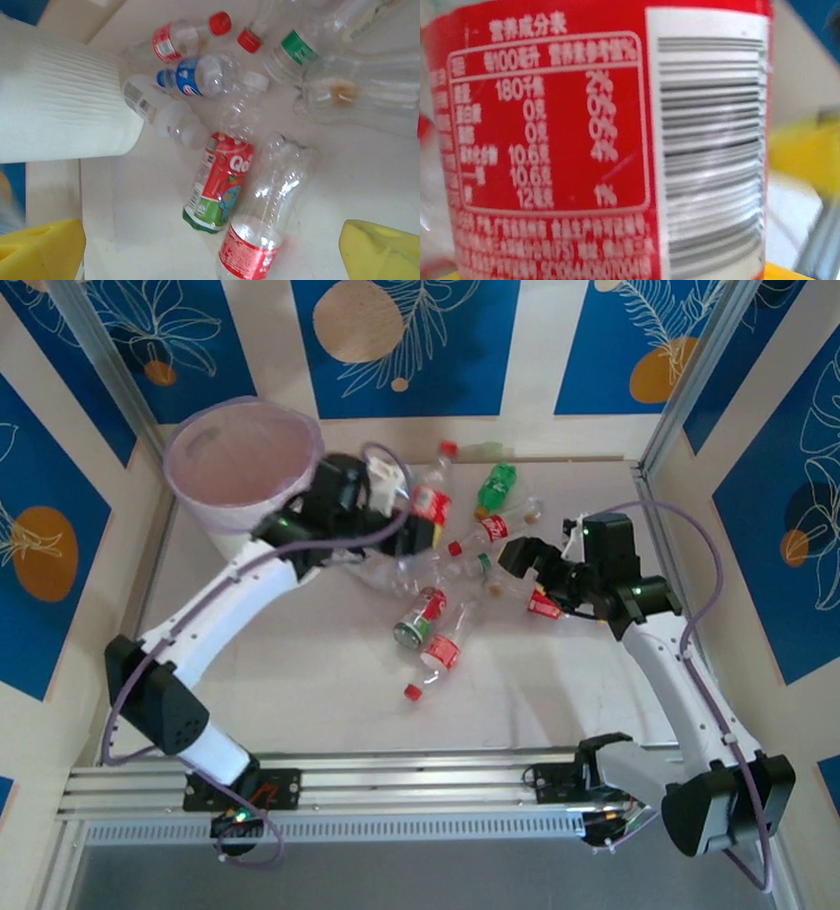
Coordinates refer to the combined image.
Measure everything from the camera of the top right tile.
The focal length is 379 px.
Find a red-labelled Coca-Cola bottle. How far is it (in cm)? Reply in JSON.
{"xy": [595, 178], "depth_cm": 5.0}
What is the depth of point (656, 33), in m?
0.049
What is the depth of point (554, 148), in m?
0.050
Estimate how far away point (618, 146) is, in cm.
5.0
